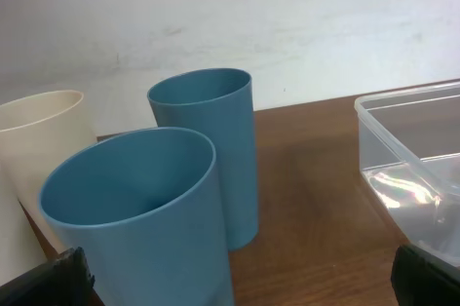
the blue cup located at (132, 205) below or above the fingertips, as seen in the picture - above
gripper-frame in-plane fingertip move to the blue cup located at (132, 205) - 8.1 cm to the left / 6.5 cm down
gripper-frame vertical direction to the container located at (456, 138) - down
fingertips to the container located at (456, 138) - 41.2 cm
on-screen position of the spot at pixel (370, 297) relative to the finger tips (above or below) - below
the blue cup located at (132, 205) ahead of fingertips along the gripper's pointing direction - 11.8 cm
